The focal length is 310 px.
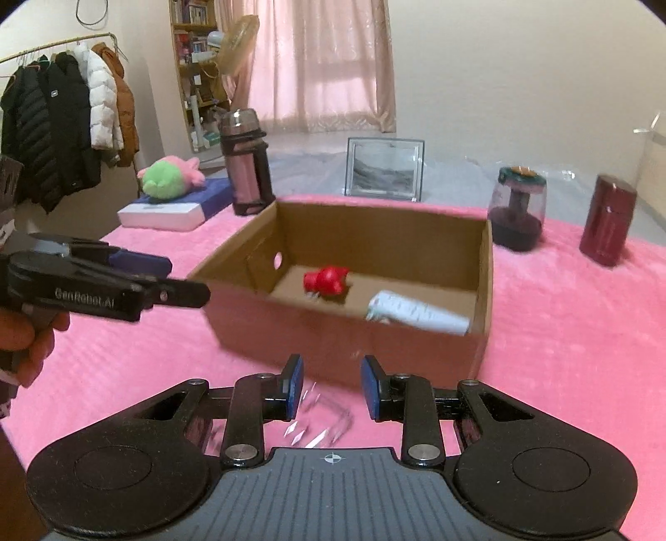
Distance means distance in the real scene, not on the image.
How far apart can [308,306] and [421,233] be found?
0.224 m

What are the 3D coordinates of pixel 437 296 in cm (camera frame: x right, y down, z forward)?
(15.9, 1.4, 45.2)

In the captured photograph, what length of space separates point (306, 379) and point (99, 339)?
15.70 inches

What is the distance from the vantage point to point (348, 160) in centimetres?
84.0

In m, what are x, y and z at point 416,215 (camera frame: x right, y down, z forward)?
(0.115, -0.098, 0.408)

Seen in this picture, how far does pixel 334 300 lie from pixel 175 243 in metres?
0.483

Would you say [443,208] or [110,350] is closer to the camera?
[110,350]

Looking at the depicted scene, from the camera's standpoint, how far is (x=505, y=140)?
106.5 centimetres

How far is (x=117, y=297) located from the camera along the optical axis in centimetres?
12.7

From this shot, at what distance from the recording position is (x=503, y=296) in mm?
439

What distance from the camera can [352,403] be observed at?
0.334 metres

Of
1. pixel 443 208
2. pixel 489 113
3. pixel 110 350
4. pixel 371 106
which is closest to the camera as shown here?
pixel 110 350

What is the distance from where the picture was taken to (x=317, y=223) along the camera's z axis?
0.483 m

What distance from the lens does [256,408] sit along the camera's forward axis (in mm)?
76

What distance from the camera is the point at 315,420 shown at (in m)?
0.320

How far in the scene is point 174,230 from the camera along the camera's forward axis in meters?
0.780

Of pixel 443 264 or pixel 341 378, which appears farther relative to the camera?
pixel 443 264

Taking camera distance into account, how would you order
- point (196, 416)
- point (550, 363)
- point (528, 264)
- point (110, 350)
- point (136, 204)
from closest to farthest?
1. point (196, 416)
2. point (550, 363)
3. point (110, 350)
4. point (528, 264)
5. point (136, 204)

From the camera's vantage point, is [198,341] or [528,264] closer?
[198,341]

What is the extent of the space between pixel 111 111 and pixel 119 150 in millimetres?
210

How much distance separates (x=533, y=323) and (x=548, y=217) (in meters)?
0.502

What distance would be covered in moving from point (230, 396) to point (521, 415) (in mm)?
83

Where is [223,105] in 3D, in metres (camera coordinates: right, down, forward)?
(-0.855, -1.434, 2.054)
